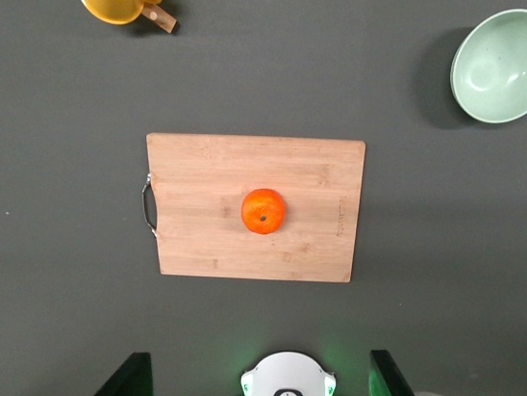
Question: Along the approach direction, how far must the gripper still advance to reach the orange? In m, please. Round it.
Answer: 0.39 meters

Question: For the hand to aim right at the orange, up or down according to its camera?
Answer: Up

